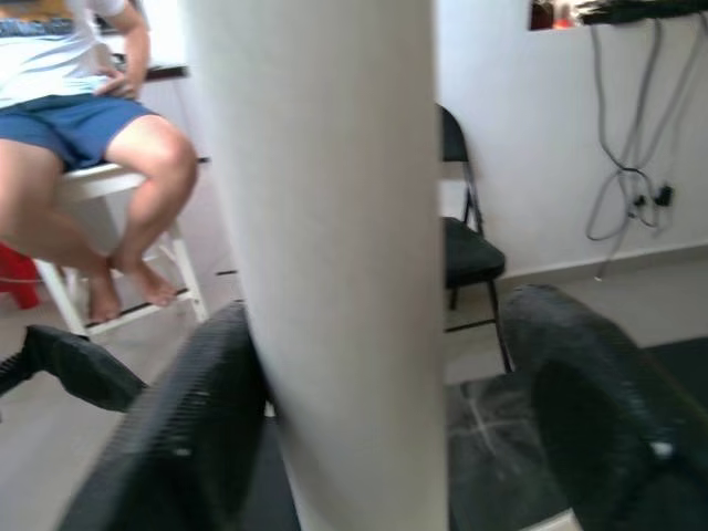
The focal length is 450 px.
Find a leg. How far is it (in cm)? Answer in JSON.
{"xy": [151, 148], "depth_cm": 94.7}
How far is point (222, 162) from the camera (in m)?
0.064
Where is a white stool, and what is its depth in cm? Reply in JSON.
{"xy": [106, 179], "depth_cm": 96.0}
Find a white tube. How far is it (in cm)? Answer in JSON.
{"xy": [315, 104], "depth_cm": 5.9}
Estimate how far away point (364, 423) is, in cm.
7.7
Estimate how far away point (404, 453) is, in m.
0.081
